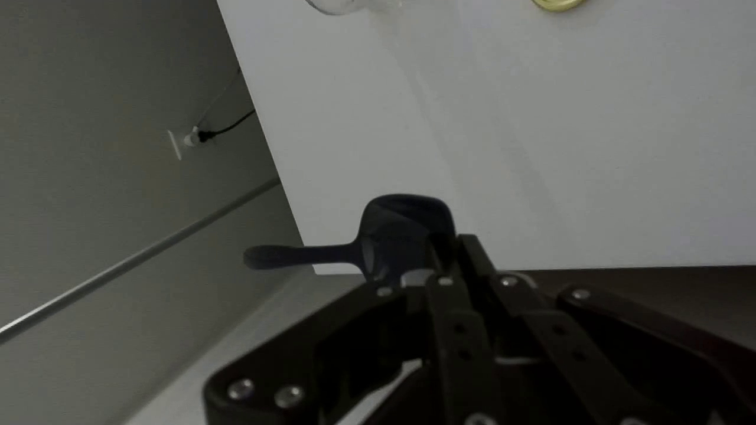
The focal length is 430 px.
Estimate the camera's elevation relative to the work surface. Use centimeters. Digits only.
50.9
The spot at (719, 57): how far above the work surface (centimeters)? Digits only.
0.0
